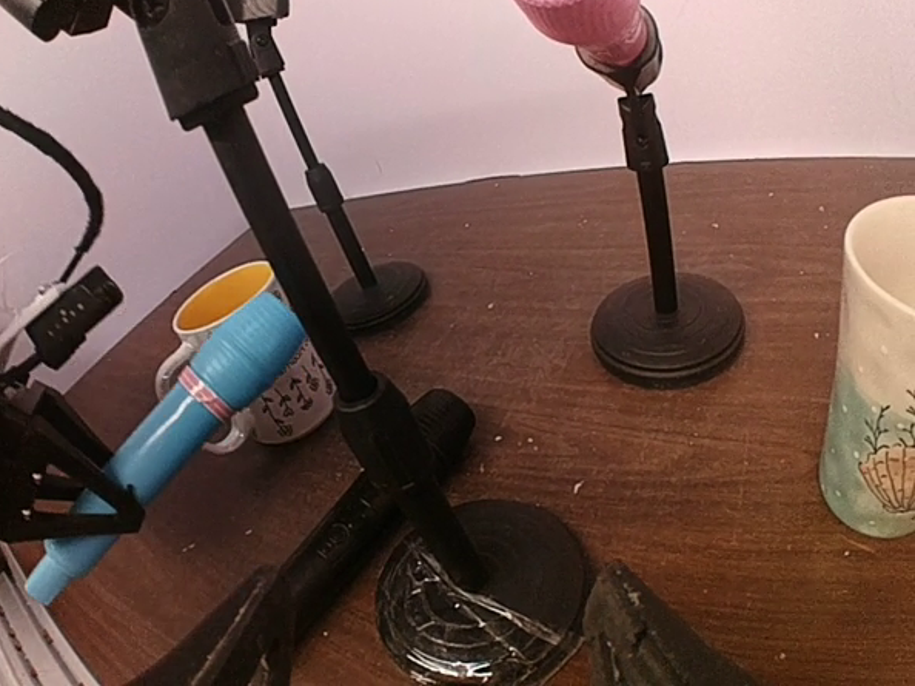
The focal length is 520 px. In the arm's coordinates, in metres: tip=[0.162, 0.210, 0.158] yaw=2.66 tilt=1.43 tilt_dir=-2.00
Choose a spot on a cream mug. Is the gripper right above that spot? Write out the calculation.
Cream mug: at (296, 404)
Where the gripper would land: below the picture
Offset right in the picture ≈ -0.149 m
Offset up in the picture ≈ 0.227 m
Picture right, in the arm's axes = (cos(yaw), sin(yaw)) = (cos(2.66), sin(2.66)) = (-0.886, 0.463)
Picture up, in the arm's axes = (-sin(yaw), cos(yaw)) = (-0.463, -0.886)
Move = offset right * picture right + offset up * picture up = -0.149 * (-0.886, 0.463) + 0.227 * (-0.463, -0.886) = (0.027, -0.270) m
Goal = tip + move = (0.162, 0.210) + (0.027, -0.270) = (0.189, -0.060) m
Distance to move = sqrt(0.027^2 + (-0.270)^2) = 0.271 m
Lined up (within 0.02 m)? 0.271 >= 0.02, so no
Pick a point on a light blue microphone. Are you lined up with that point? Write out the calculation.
Light blue microphone: at (248, 350)
Where the gripper would land: below the picture
Offset right in the picture ≈ -0.112 m
Offset up in the picture ≈ 0.160 m
Picture right, in the arm's axes = (cos(yaw), sin(yaw)) = (cos(2.66), sin(2.66)) = (-0.886, 0.463)
Picture up, in the arm's axes = (-sin(yaw), cos(yaw)) = (-0.463, -0.886)
Move = offset right * picture right + offset up * picture up = -0.112 * (-0.886, 0.463) + 0.160 * (-0.463, -0.886) = (0.025, -0.194) m
Goal = tip + move = (0.162, 0.210) + (0.025, -0.194) = (0.187, 0.016) m
Distance to move = sqrt(0.025^2 + (-0.194)^2) = 0.196 m
Lined up (within 0.02 m)? 0.196 >= 0.02, so no
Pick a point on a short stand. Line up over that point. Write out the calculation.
Short stand: at (666, 330)
Where the gripper would land: below the picture
Offset right in the picture ≈ 0.114 m
Offset up in the picture ≈ 0.216 m
Picture right, in the arm's axes = (cos(yaw), sin(yaw)) = (cos(2.66), sin(2.66)) = (-0.886, 0.463)
Picture up, in the arm's axes = (-sin(yaw), cos(yaw)) = (-0.463, -0.886)
Move = offset right * picture right + offset up * picture up = 0.114 * (-0.886, 0.463) + 0.216 * (-0.463, -0.886) = (-0.201, -0.139) m
Goal = tip + move = (0.162, 0.210) + (-0.201, -0.139) = (-0.039, 0.071) m
Distance to move = sqrt((-0.201)^2 + (-0.139)^2) = 0.244 m
Already lined up (within 0.02 m)? 0.244 >= 0.02, so no
